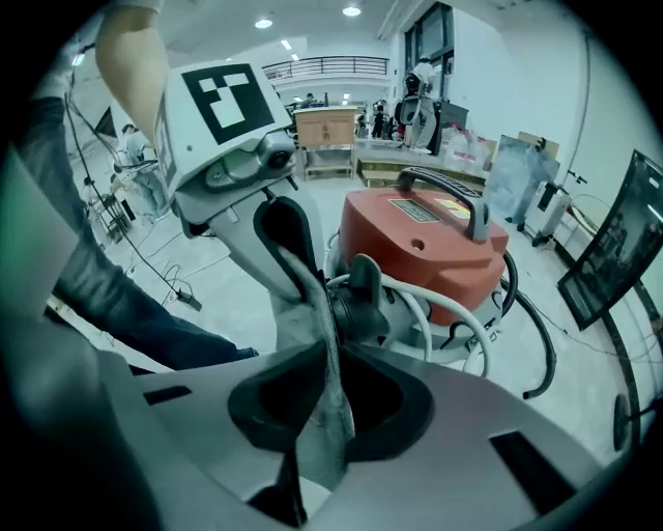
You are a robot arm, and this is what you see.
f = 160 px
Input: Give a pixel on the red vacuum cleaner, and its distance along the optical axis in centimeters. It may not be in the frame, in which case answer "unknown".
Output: column 436, row 249, 11.8 centimeters
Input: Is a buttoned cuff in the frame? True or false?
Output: False.
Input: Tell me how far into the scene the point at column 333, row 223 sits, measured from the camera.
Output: 102.9 centimeters.
